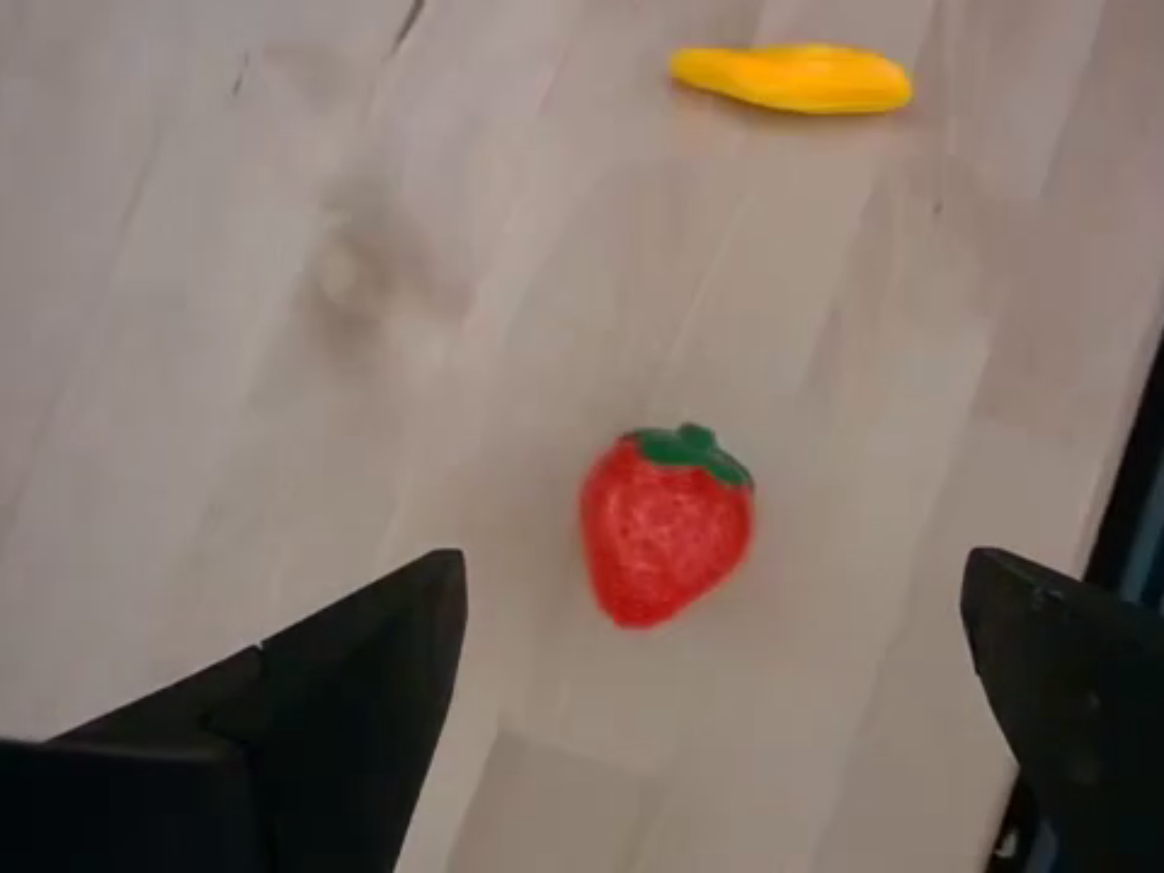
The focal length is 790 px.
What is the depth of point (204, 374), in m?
0.204
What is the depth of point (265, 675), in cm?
6.6
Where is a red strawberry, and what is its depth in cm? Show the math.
Location: (670, 488)
Edge pixels: (589, 566), (739, 463)
Apparent size = sqrt((739 - 589)^2 + (566 - 463)^2) = 182 px
Physical size: about 4.2 cm
Depth = focal length * physical size / apparent size = 790 * 4.2 / 182 = 18.2 cm
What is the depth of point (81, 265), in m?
0.203
